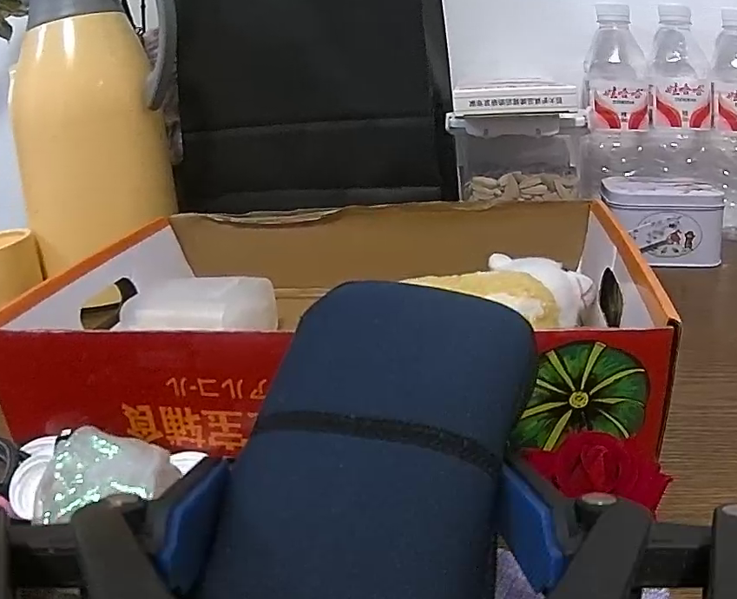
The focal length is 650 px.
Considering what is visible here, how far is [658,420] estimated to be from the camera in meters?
0.231

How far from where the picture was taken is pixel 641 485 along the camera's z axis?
203 mm

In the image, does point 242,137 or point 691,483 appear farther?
point 242,137

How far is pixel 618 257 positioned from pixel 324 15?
0.349 m

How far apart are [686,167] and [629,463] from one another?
43.1 centimetres

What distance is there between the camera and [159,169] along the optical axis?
0.525 m

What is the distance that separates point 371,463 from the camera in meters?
0.113

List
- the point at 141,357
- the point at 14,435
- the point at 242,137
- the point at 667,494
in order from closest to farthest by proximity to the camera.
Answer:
the point at 667,494, the point at 141,357, the point at 14,435, the point at 242,137

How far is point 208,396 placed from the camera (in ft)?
0.874

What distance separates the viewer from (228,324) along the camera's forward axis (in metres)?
0.369

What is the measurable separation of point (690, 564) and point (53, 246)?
1.719 ft

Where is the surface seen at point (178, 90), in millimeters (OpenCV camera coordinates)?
(-186, -206, 593)

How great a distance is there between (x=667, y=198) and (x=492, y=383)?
42.6 cm

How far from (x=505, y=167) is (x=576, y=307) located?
0.218 meters

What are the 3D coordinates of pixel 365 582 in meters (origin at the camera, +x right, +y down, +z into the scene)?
(0.000, 0.047, 0.100)

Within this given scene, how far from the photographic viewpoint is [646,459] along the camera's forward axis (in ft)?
0.685

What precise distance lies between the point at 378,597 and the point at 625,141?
21.44 inches

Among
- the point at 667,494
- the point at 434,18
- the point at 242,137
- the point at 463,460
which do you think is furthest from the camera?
the point at 242,137

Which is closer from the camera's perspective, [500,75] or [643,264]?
[643,264]

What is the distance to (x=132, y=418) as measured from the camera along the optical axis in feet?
0.921

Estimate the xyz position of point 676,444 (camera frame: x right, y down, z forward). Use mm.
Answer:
(141, 66, 266)

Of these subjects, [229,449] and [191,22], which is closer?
[229,449]

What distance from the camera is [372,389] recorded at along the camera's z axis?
0.123 metres
